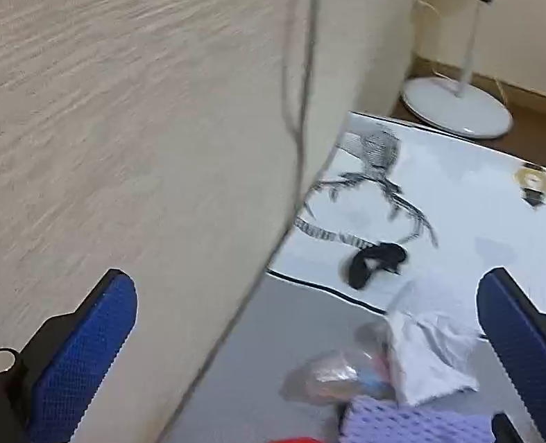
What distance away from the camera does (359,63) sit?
55.6 cm

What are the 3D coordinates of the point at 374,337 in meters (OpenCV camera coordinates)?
(0.089, 0.106, 0.367)

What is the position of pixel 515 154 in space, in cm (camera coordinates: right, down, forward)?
(75.7, -19.0, 117.1)

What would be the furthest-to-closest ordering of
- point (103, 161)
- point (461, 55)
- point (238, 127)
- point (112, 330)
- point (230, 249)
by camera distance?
point (461, 55), point (230, 249), point (238, 127), point (103, 161), point (112, 330)

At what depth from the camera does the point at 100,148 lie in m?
0.15

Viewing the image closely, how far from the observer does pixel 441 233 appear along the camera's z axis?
463 millimetres

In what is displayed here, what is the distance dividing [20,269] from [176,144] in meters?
0.10

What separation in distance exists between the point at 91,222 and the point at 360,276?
0.962 ft

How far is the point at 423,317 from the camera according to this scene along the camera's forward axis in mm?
333

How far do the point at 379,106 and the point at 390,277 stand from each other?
637 mm

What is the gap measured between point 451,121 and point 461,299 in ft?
3.17

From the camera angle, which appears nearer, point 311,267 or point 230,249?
point 230,249

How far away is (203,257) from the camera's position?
0.912 feet

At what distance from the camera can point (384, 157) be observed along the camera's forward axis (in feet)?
1.83

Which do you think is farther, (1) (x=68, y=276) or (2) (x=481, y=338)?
(2) (x=481, y=338)

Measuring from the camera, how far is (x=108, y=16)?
12.6 centimetres

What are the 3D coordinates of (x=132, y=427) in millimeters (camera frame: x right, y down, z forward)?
(-93, 137, 246)

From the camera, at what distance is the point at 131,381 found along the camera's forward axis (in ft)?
0.75

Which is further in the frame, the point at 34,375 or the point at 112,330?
the point at 112,330

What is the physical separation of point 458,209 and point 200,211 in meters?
0.36

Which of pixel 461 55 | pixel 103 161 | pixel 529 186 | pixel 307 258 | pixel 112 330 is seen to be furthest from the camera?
pixel 461 55

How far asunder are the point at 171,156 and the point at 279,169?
179mm

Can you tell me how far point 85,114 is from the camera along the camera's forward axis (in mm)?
136
